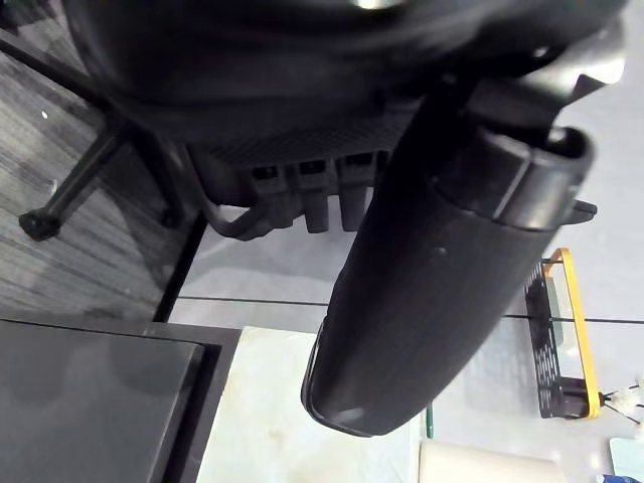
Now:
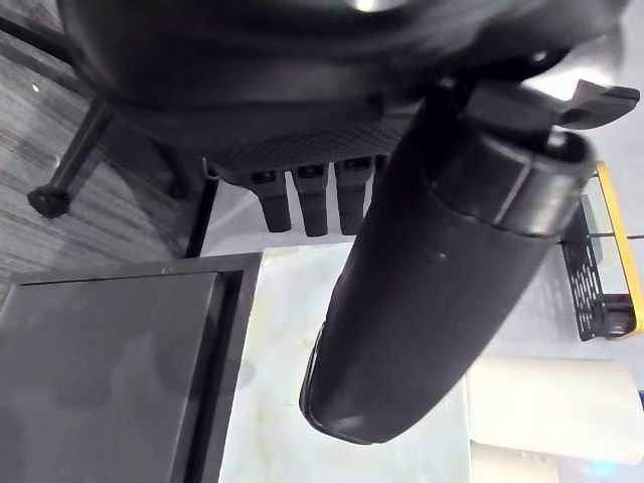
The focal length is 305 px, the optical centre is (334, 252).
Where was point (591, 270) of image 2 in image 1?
[551, 351]
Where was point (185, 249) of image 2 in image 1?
[169, 277]
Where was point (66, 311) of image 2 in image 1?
[44, 362]
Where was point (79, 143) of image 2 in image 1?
[80, 172]
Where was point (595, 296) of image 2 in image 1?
[554, 377]
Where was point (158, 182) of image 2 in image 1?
[151, 211]
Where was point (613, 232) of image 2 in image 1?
[573, 319]
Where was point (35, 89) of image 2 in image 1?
[44, 115]
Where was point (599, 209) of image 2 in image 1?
[562, 295]
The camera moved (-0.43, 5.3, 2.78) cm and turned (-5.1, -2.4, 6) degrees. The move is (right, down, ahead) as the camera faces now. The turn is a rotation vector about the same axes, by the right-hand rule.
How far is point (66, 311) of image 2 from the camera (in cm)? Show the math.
Match in image 1: (44, 362)
Lens distortion: small
Corrected for the turn = (44, 362) rotated by (5.1, 2.4, -6) degrees = (86, 356)
Shift in y = 356 - 311 = 45 px
Pixels from centre = 356 - 252 = 104 px
Depth = (focal length * move down - pixels from centre * move ahead) / shift = (305 * 5.3 - 104 * 2.78) / 45 = (1616.5 - 289.12) / 45 = 1327.38 / 45 = 29.5 cm
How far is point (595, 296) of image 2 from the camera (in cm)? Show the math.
Match in image 1: (554, 377)
Lens distortion: small
Corrected for the turn = (554, 377) rotated by (5.1, 2.4, -6) degrees = (578, 326)
Shift in y = 326 - 296 = 30 px
Pixels from centre = 326 - 252 = 74 px
Depth = (focal length * move down - pixels from centre * move ahead) / shift = (305 * 5.3 - 74 * 2.78) / 30 = (1616.5 - 205.72) / 30 = 1410.78 / 30 = 47.0 cm
